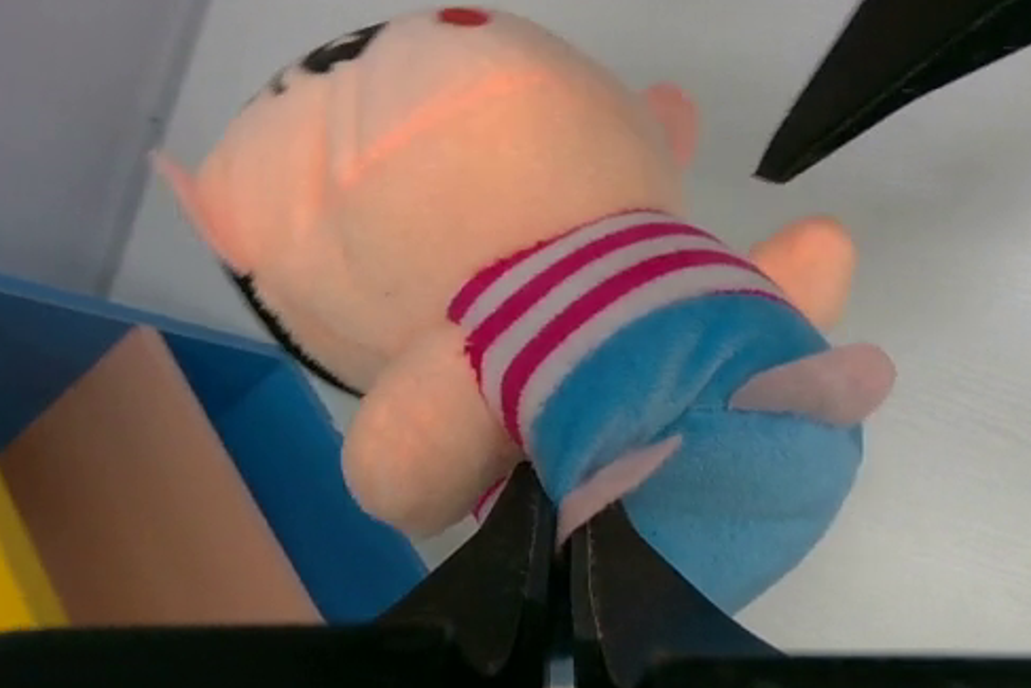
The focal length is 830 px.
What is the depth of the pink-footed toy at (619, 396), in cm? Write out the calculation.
True span ≈ 13.7 cm
Edges: (394, 20), (744, 605)
Apparent span = sqrt((744 - 394)^2 + (605 - 20)^2) = 682 px
Depth = focal length * true span / apparent span = 830 * 13.7 / 682 = 16.7 cm
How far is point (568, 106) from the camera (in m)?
0.163
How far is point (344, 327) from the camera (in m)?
0.169
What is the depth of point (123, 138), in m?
0.621
